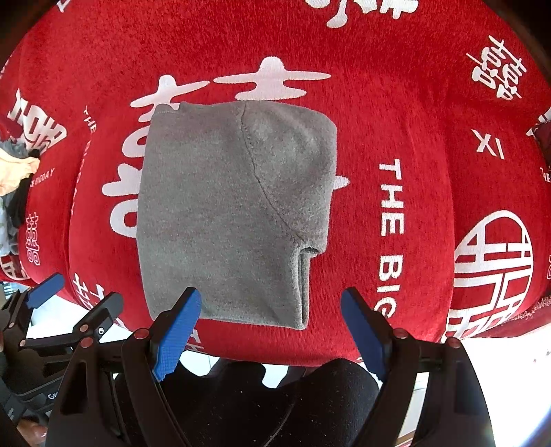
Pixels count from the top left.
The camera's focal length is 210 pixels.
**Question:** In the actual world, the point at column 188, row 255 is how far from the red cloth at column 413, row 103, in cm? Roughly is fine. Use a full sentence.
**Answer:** The straight-line distance between the point at column 188, row 255 and the red cloth at column 413, row 103 is 41 centimetres.

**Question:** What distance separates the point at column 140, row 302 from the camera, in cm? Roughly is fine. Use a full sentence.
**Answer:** Along the camera's viewing axis, the point at column 140, row 302 is 28 centimetres out.

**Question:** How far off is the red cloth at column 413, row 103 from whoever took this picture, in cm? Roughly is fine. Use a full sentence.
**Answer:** The red cloth at column 413, row 103 appears at a camera distance of 25 centimetres.

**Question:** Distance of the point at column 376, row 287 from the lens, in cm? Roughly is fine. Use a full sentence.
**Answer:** The camera is separated from the point at column 376, row 287 by 24 centimetres.

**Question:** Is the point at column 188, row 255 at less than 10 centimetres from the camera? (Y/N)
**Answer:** N

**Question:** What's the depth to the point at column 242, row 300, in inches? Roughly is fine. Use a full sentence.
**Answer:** The camera is separated from the point at column 242, row 300 by 9 inches.

